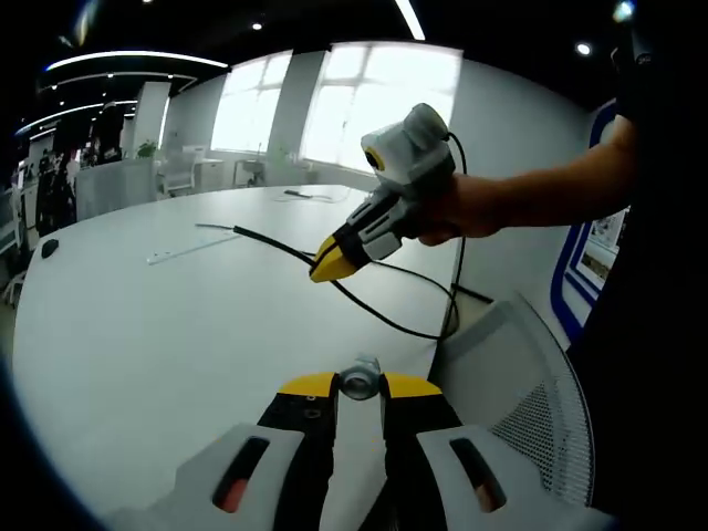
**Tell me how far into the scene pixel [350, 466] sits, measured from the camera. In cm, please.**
17.7 cm.

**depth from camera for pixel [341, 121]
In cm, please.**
264.9 cm.

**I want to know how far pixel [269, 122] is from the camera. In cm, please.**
304.6 cm.

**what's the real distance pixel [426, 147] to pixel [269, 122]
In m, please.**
3.936 m.

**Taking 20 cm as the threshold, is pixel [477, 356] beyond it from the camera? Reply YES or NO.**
YES.

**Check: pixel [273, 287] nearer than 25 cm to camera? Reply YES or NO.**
NO.

